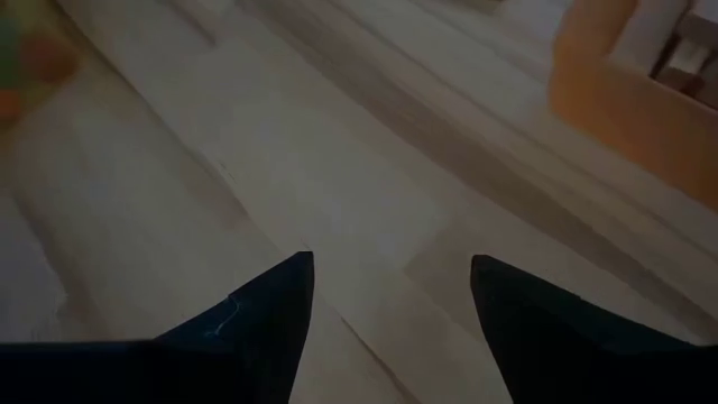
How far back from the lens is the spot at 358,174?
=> 246 mm
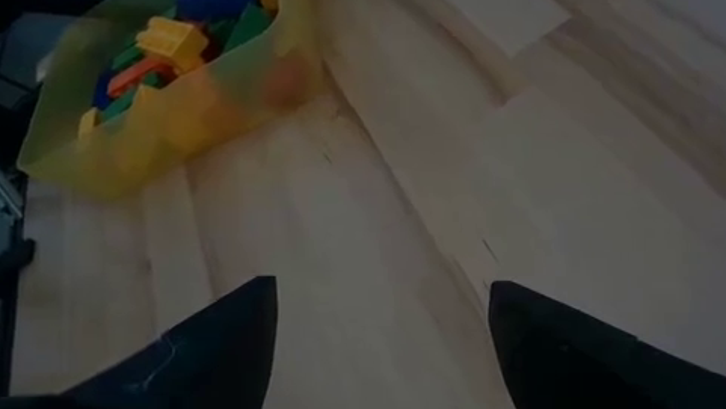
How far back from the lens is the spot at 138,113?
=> 349 mm
